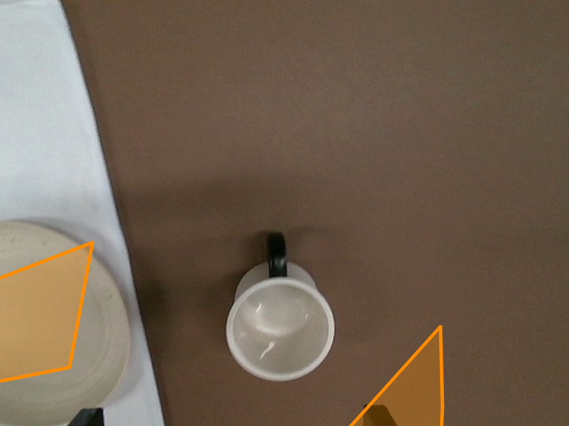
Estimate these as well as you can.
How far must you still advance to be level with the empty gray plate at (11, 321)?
29.7 centimetres
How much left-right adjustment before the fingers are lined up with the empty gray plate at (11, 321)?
25.3 centimetres to the left
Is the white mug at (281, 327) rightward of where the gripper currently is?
Yes
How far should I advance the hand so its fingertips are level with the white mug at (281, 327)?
29.8 centimetres
